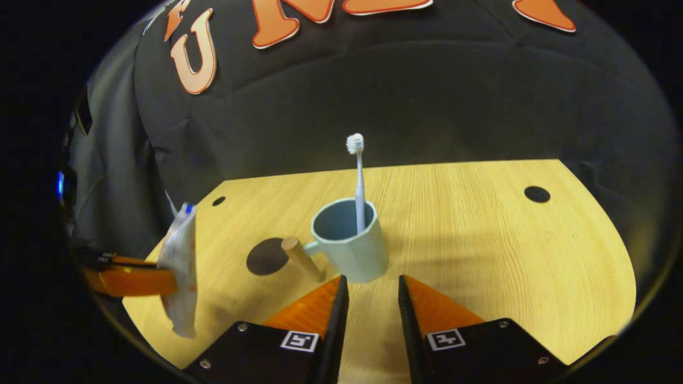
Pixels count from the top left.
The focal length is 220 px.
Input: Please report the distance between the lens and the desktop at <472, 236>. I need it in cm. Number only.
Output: 24.3
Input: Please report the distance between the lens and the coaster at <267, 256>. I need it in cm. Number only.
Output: 33.4
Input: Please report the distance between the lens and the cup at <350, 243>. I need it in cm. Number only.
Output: 19.7
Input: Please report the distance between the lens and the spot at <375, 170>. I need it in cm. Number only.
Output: 47.8
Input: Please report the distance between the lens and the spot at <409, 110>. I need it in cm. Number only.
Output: 38.6
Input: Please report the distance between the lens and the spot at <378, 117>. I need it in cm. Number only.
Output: 42.0
